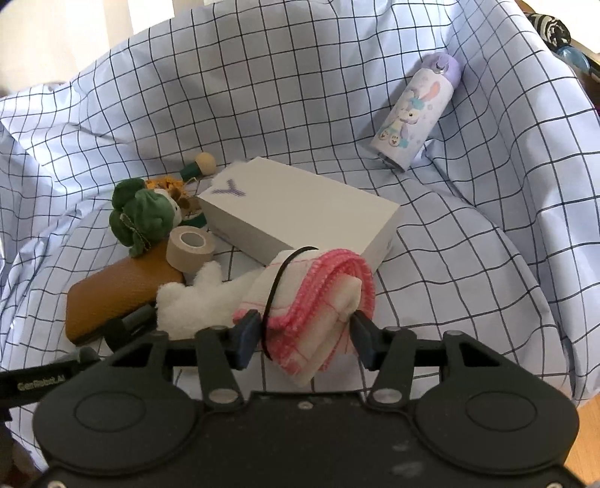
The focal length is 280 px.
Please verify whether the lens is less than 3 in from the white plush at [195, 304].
No.
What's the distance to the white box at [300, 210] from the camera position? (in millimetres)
Approx. 232 mm.
